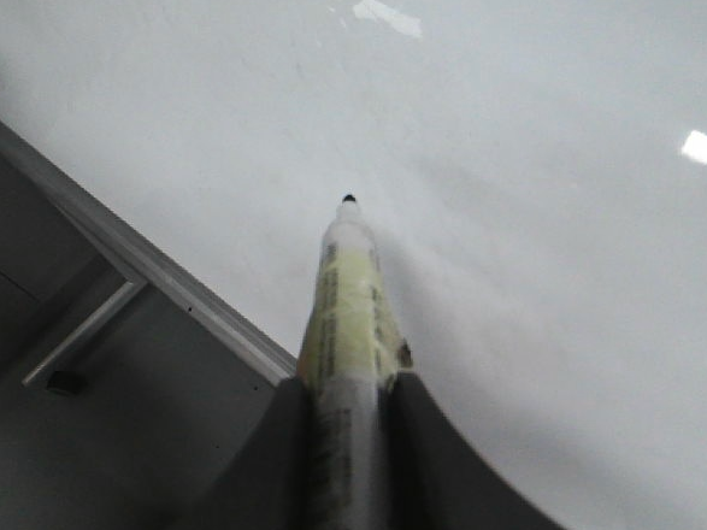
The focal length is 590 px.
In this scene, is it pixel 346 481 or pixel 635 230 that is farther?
pixel 635 230

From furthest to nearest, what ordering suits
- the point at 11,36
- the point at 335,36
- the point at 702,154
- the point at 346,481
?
1. the point at 11,36
2. the point at 335,36
3. the point at 702,154
4. the point at 346,481

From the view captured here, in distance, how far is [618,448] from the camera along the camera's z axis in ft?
0.654

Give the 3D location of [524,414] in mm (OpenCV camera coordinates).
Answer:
(62, 55, 216)

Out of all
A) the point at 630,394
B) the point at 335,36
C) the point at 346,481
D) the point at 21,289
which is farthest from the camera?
the point at 21,289

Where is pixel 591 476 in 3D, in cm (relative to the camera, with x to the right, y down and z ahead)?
(8.3, 7.3, 20.7)

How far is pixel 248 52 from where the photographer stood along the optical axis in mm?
247

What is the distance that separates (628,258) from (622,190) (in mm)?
21

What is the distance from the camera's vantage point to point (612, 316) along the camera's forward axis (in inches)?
7.48

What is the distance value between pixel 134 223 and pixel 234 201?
0.263 feet

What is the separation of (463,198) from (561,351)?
0.204 feet

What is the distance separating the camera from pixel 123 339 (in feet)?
4.132

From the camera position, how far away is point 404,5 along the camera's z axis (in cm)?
20.4

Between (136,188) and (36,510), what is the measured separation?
3.587 feet

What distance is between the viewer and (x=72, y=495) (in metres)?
1.145

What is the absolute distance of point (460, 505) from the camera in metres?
0.072

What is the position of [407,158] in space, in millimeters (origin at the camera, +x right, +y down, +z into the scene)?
(20, -39, 217)

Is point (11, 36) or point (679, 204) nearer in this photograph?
point (679, 204)

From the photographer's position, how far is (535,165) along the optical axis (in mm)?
192

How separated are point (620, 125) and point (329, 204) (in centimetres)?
11.3

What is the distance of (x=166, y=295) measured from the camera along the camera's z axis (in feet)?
1.017

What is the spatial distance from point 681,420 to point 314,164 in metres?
0.159

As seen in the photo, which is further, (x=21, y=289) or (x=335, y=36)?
(x=21, y=289)
